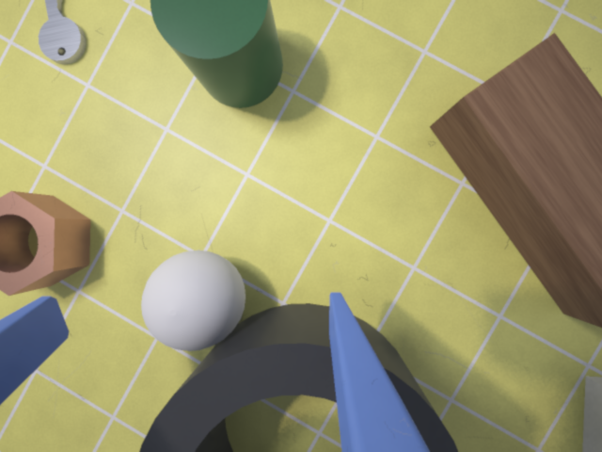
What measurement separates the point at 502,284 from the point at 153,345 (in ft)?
0.548

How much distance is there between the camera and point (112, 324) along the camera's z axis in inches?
5.79

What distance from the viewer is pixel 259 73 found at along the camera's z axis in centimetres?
12.0

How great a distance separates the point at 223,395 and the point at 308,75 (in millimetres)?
136

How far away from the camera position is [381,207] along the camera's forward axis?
0.140 metres

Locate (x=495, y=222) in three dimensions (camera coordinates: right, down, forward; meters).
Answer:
(0.089, -0.002, 0.137)

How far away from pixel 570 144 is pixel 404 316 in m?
0.091

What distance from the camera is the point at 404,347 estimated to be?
0.140 meters

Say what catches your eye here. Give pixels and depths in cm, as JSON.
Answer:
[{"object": "cylinder", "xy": [225, 45], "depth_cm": 10.1}, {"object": "ball", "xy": [193, 300], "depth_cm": 10.6}, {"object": "nut", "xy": [10, 246], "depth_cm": 14.1}, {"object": "key", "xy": [61, 36], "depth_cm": 14.4}, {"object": "block", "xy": [576, 194], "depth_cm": 10.3}]

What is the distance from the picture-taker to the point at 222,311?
11.1cm

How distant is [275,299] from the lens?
0.469ft

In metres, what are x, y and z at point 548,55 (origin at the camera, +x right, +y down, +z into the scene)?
(0.086, -0.059, 0.103)

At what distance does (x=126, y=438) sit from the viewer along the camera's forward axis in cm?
14.7

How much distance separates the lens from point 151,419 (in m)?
0.146

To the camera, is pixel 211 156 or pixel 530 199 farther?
pixel 211 156

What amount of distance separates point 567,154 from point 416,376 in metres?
0.109

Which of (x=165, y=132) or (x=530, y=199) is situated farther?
(x=165, y=132)
